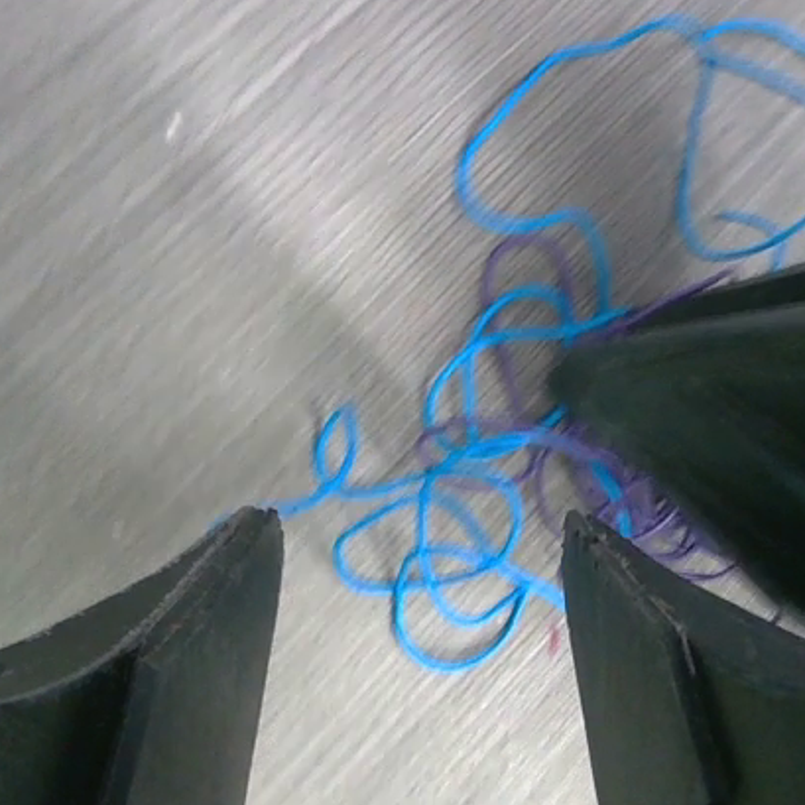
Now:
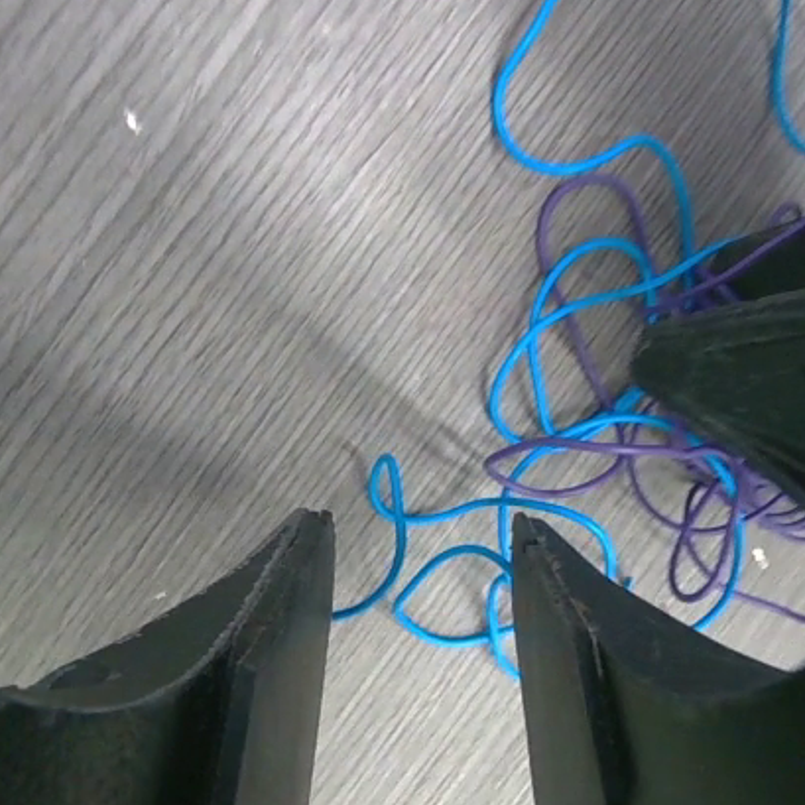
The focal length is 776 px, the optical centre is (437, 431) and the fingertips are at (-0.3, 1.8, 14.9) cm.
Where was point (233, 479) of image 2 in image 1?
[198, 439]
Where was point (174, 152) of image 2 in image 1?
[199, 162]
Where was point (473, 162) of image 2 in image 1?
[436, 213]
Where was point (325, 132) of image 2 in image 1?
[323, 168]
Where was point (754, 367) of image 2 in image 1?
[649, 381]
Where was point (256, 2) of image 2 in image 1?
[287, 59]
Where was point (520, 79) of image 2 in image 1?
[481, 157]
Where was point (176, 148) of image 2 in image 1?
[201, 159]
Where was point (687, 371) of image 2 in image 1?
[591, 383]
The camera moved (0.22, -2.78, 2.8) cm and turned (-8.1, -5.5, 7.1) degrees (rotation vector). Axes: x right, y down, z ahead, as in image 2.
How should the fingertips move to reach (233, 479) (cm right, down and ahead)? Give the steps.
Match in image 1: (198, 439)
Lens distortion: small
Corrected for the turn = (198, 439) rotated by (8.1, 5.5, -7.1) degrees = (272, 355)
Disparity in y = 355 - 479 = -124 px
Pixels from centre = 355 - 431 = -76 px
Depth = (focal length * move down - pixels from centre * move ahead) / disparity = (776 * (-2.78) - (-76) * 2.8) / (-124) = (-2157.28 - (-212.8)) / (-124) = -1944.48 / (-124) = 15.7 cm
Right of the camera = (x - centre x) * depth / focal length = (233 - 437) * 15.7 / 776 = -4.1 cm
Down from the camera = (y - centre y) * depth / focal length = (479 - 431) * 15.7 / 776 = 1.0 cm
Offset = (right, down, depth) - fingertips = (-4.1, 1.0, 15.7) - (-0.3, 1.8, 14.9) = (-3.8, -0.8, 0.8) cm
Would the fingertips close on that exact spot? maybe
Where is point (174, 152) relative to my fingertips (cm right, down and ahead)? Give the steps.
Match in image 1: (199, 162)
Lens distortion: small
Corrected for the turn = (199, 162) rotated by (8.1, 5.5, -7.1) degrees = (228, 70)
Disparity in y = 70 - 152 = -82 px
Pixels from centre = 70 - 431 = -361 px
Depth = (focal length * move down - pixels from centre * move ahead) / disparity = (776 * (-2.78) - (-361) * 2.8) / (-82) = (-2157.28 - (-1010.8)) / (-82) = -1146.48 / (-82) = 14.0 cm
Right of the camera = (x - centre x) * depth / focal length = (174 - 437) * 14.0 / 776 = -4.7 cm
Down from the camera = (y - centre y) * depth / focal length = (152 - 431) * 14.0 / 776 = -5.0 cm
Offset = (right, down, depth) - fingertips = (-4.7, -5.0, 14.0) - (-0.3, 1.8, 14.9) = (-4.4, -6.8, -0.9) cm
Would the fingertips close on that exact spot? no
